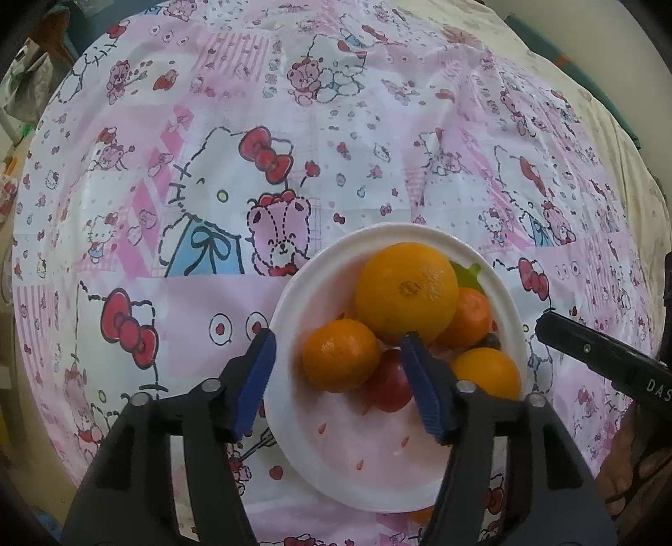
depth difference (pixel (555, 301) farther than pixel (358, 303)): 0.05 metres
measured distance pixel (369, 78) to pixel (282, 383): 0.31 metres
pixel (462, 127) depth estimate: 0.26 metres
lens-to-pixel (204, 261) distance: 0.14 metres
spatial distance pixel (555, 301) to pixel (204, 261): 0.31 metres
